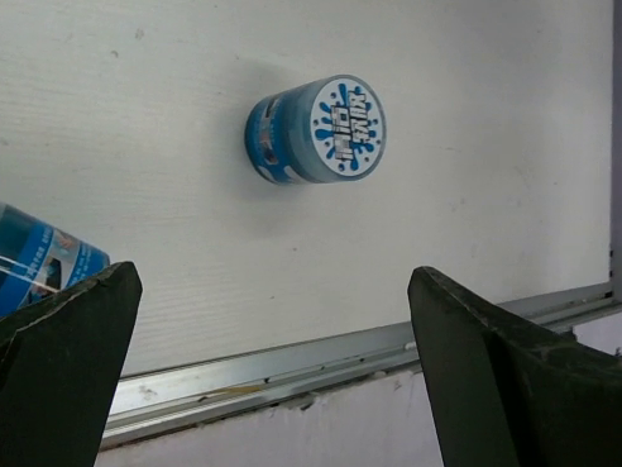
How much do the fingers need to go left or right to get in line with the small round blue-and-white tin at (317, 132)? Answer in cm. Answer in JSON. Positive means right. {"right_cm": 2.0}
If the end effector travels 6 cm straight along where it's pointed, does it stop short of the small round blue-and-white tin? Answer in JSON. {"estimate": true}
